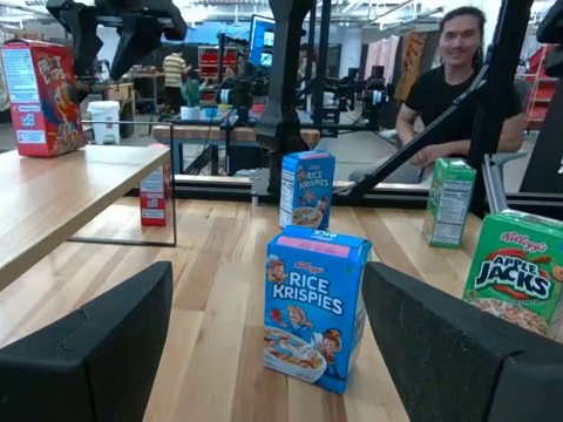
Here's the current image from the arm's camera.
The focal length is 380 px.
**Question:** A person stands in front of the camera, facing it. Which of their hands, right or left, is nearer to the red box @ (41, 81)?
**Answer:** right

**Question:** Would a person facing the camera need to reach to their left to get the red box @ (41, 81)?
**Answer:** no

